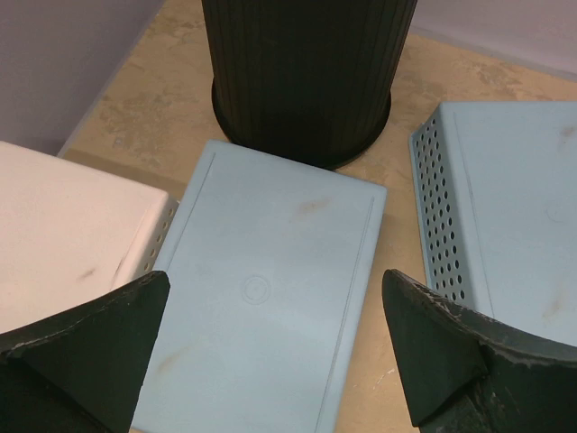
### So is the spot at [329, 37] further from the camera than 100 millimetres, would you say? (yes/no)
yes

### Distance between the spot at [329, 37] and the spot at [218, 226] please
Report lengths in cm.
They're about 18.6 centimetres apart.

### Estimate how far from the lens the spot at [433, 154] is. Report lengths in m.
Its depth is about 0.391 metres.

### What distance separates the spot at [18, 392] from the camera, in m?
I'd estimate 0.067 metres.

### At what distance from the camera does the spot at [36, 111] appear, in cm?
About 42.5 centimetres.

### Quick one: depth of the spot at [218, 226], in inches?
Close to 13.0 inches.

